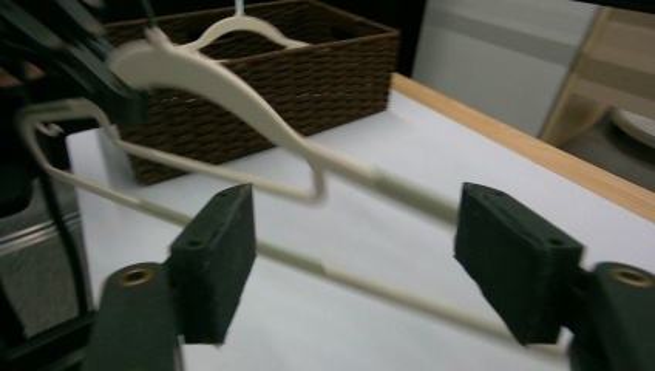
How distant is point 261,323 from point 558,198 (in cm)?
34.4

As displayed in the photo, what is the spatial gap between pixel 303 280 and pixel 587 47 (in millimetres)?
1394

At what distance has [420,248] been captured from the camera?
321mm

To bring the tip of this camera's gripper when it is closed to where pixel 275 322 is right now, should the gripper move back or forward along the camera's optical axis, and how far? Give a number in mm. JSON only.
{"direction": "forward", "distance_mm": 152}

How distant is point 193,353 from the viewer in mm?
245

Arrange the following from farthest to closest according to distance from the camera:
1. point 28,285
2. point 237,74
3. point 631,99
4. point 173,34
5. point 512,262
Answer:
point 631,99 → point 28,285 → point 173,34 → point 237,74 → point 512,262

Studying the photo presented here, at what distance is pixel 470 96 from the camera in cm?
153.1

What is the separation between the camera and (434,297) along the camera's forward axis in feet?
0.920

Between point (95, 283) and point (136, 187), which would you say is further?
point (136, 187)

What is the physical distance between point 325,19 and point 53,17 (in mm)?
486

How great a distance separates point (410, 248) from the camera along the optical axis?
0.322 metres

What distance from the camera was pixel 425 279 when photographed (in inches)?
11.62

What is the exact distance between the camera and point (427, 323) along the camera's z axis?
0.263 m

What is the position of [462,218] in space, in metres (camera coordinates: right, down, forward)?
(0.040, 0.009, 0.097)

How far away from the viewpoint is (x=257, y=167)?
1.378 feet

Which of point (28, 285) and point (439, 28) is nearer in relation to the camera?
point (28, 285)

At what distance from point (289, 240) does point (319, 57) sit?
231 millimetres

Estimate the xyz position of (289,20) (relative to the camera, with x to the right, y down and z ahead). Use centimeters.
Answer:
(-6.9, -31.2, 63.0)

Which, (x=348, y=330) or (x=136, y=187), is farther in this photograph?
(x=136, y=187)

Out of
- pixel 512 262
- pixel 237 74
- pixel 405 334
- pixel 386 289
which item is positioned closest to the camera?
pixel 512 262

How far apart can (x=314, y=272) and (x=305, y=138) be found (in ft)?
0.747

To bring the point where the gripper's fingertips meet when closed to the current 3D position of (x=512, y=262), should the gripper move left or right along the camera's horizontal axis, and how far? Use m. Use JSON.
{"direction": "right", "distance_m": 0.033}

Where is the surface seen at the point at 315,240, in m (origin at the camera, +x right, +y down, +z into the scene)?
(-0.010, 0.053, 0.329)

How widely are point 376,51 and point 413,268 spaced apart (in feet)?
0.992

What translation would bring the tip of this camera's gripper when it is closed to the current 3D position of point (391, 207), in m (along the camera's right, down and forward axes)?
(0.062, 0.015, 0.250)

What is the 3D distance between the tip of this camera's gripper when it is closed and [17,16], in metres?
0.195

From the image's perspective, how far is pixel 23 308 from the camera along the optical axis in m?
1.019
